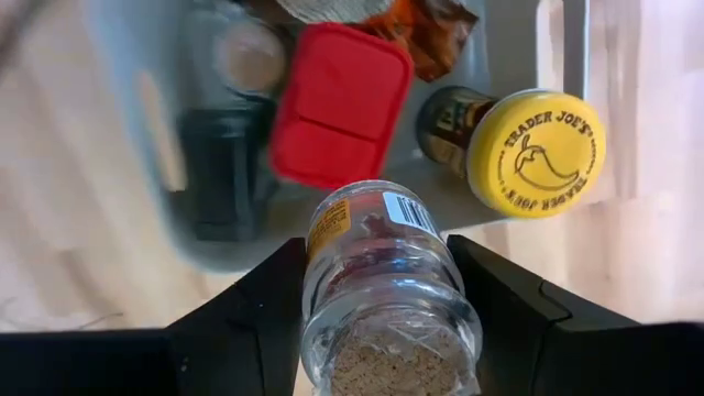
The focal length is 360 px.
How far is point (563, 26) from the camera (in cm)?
22.3
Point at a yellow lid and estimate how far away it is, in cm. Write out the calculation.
Location: (539, 139)
Edge pixels: (469, 154), (604, 154)
Apparent size = 604 − 469 = 135 px
Actual size ≈ 5.1 cm
Depth = focal length × actual size / apparent size = 360 × 5.1 / 135 = 13.6 cm
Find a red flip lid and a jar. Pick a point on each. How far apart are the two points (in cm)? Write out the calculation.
Red flip lid: at (345, 92), depth ≈ 14.5 cm
Jar: at (389, 314), depth ≈ 6.4 cm
Gap across the image ≈ 6.3 cm
Depth gap = 14.5 − 6.4 = 8.1 cm
Straight-line distance = √(gap across the image² + depth gap²) = √(6.3² + 8.1²) = 10.3 cm
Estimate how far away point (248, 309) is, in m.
0.064
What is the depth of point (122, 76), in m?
0.212
